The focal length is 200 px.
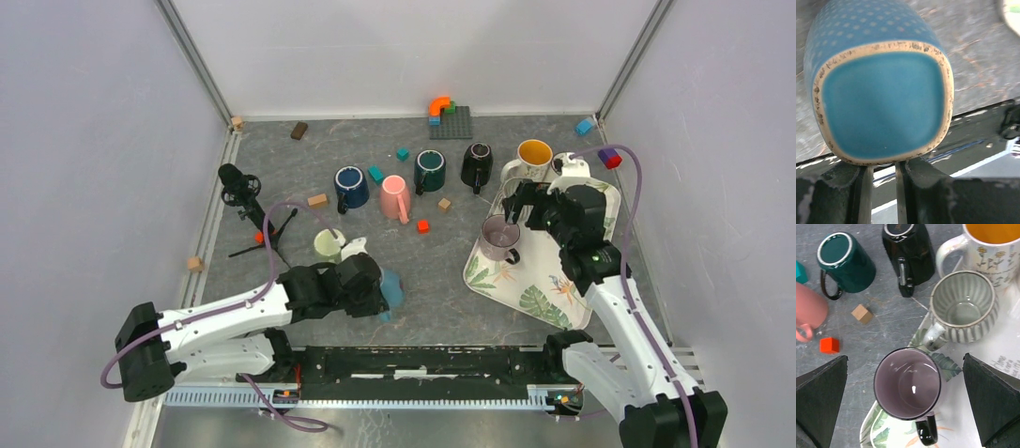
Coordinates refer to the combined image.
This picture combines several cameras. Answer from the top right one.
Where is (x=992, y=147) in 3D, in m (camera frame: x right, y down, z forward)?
(0.158, 0.067, 0.401)

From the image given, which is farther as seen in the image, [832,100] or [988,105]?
[988,105]

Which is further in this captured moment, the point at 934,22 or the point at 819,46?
the point at 934,22

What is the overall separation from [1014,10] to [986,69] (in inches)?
3.14

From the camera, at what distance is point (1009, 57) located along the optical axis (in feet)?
1.051

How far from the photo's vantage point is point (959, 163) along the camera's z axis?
363 mm

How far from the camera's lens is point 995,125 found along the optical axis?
0.375 meters

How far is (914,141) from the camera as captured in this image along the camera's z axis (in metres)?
0.088

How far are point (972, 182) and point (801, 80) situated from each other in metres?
0.182

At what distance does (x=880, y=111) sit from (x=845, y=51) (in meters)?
0.026

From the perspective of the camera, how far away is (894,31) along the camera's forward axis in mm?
75

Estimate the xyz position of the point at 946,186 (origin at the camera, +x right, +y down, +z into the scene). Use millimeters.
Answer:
(6, 12, 34)

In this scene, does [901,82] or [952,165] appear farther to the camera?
[952,165]

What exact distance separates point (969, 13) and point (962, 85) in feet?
0.299

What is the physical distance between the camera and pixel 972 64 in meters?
0.283

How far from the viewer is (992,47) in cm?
29.1

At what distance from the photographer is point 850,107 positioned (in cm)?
7.5
